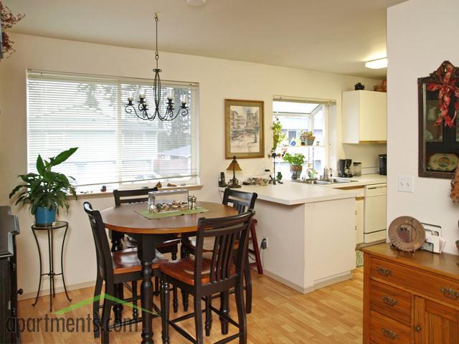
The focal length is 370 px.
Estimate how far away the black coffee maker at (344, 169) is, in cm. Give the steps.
Edges: (345, 158), (345, 177)
Actual size ~ 27.3 cm
Apparent size = 177 - 158 = 19 px
Distance from the camera = focal length * actual size / apparent size = 370 * 27.3 / 19 = 531.6 cm
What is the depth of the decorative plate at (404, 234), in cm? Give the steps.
Edges: (387, 234), (425, 234)
Actual size ~ 24.3 cm
Apparent size = 425 - 387 = 38 px
Distance from the camera = focal length * actual size / apparent size = 370 * 24.3 / 38 = 236.6 cm
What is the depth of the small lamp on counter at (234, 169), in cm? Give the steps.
Edges: (234, 156), (234, 188)
Actual size ~ 38.0 cm
Apparent size = 188 - 156 = 32 px
Distance from the camera = focal length * actual size / apparent size = 370 * 38.0 / 32 = 439.4 cm
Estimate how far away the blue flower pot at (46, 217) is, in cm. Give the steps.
Edges: (34, 215), (56, 215)
Actual size ~ 19.3 cm
Apparent size = 56 - 34 = 22 px
Distance from the camera = focal length * actual size / apparent size = 370 * 19.3 / 22 = 324.6 cm
